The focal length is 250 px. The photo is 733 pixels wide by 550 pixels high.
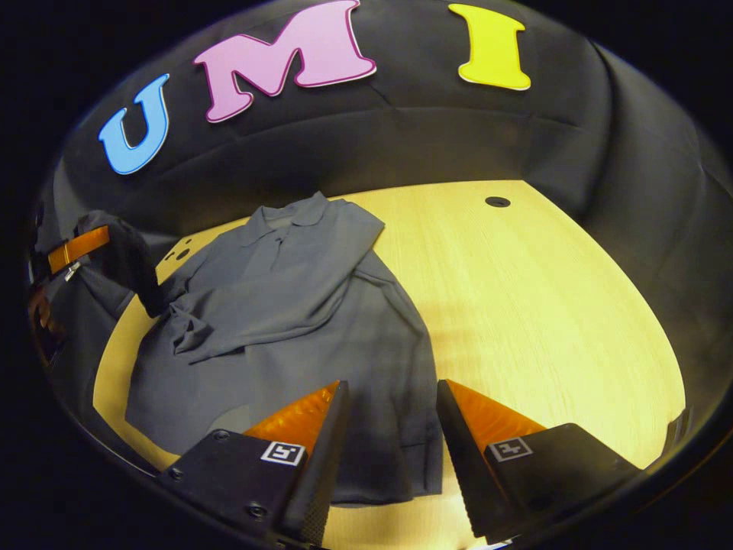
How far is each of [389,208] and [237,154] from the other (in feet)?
1.31

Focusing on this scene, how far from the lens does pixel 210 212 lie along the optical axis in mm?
607

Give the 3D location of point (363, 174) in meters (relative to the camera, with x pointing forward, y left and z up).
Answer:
(0.535, 0.011, 0.269)

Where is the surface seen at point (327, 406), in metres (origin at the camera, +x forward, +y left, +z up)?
(0.111, 0.022, -0.078)

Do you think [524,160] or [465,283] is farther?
[524,160]

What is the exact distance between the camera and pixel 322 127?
1.355 ft

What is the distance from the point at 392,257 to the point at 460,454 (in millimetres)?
315

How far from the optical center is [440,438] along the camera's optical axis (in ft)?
0.51

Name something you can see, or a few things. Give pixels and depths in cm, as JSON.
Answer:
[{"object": "garment", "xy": [292, 321], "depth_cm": 27.5}]

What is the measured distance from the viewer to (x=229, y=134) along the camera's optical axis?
40.6 cm

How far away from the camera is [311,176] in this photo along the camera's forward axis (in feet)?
1.75

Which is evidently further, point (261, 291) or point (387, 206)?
point (387, 206)

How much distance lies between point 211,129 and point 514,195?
71.4 cm

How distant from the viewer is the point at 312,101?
0.36 meters

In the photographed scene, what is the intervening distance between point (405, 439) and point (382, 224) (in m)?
0.37

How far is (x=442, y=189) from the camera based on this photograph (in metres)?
0.53

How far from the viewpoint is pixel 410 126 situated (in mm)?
410

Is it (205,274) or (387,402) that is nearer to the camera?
(387,402)
